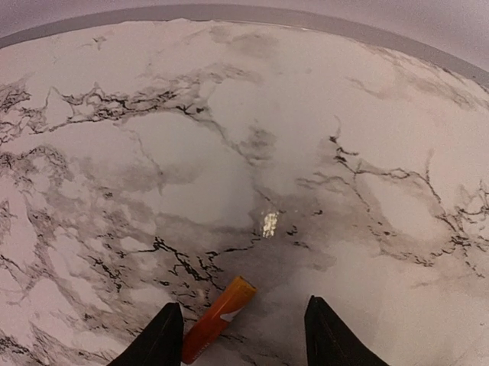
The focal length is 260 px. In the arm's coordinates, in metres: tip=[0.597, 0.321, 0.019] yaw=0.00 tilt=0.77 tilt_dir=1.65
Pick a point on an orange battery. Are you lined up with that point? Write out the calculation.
Orange battery: at (238, 293)
Going straight down, the gripper lands at: (244, 312)
Gap right in the image ~ -0.001 m
Gap up in the image ~ 0.009 m
Image right, in the arm's axes = (cos(yaw), sin(yaw)) = (cos(0.00), sin(0.00)) = (1.000, 0.000)
Image up, in the arm's axes = (-sin(yaw), cos(yaw)) = (0.000, 1.000)
Move = gap right * image right + gap up * image up = -0.001 * (1.000, 0.000) + 0.009 * (0.000, 1.000) = (-0.001, 0.009) m
Goal = tip + move = (0.597, 0.321) + (-0.001, 0.009) = (0.596, 0.330) m
Distance to move = sqrt((-0.001)**2 + 0.009**2) = 0.009 m
Lined up (within 0.02 m)? 0.009 < 0.02, so yes
